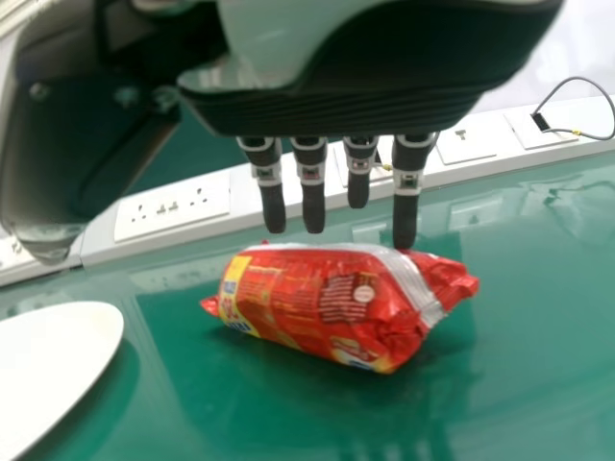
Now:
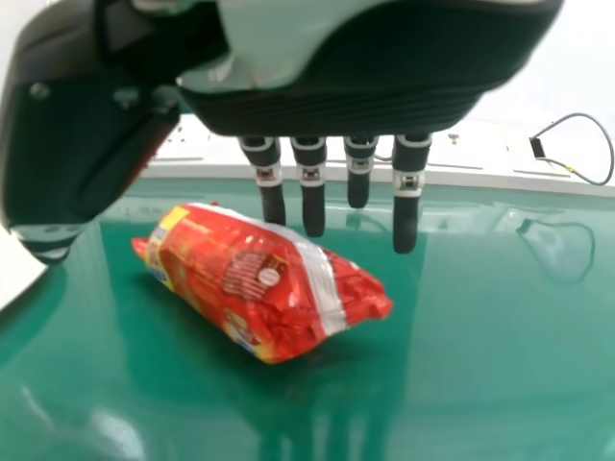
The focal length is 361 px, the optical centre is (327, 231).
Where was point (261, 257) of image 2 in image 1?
[349, 278]
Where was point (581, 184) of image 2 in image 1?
[592, 144]
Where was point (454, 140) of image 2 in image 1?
[462, 136]
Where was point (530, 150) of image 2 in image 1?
[535, 125]
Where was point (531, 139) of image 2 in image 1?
[533, 115]
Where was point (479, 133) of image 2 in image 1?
[484, 123]
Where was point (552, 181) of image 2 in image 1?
[563, 148]
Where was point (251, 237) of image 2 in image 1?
[329, 263]
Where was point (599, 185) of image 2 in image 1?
[608, 140]
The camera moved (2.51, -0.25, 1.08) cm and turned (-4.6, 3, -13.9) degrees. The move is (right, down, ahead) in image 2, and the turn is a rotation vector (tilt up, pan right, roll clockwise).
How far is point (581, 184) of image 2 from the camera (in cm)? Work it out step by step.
Same point in image 1: (592, 144)
Lens distortion: too large to triangulate
Depth ≈ 48.3 cm
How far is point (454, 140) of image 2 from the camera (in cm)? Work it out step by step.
Same point in image 1: (462, 136)
Lens distortion: too large to triangulate
Depth ≈ 51.7 cm
